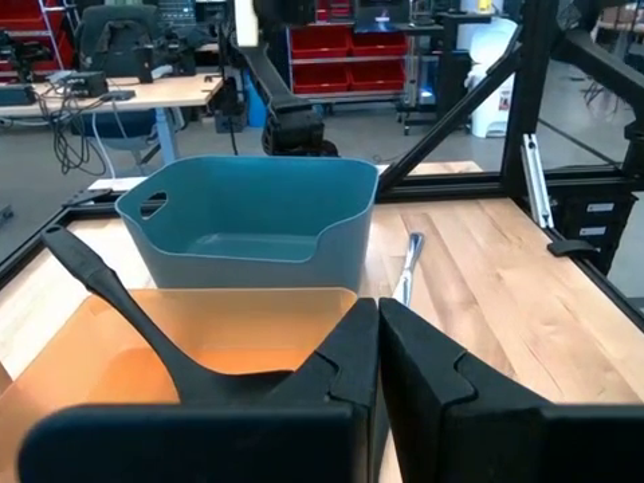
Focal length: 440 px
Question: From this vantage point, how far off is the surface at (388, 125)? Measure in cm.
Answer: 386.3 cm

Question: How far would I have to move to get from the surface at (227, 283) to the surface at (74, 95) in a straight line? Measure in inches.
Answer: 74.5 in

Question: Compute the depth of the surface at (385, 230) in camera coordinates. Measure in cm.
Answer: 63.1 cm

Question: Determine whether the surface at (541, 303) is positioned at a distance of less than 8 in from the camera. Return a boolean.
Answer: false

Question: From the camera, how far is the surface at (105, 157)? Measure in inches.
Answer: 88.8 in

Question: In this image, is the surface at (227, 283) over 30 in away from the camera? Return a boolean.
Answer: false

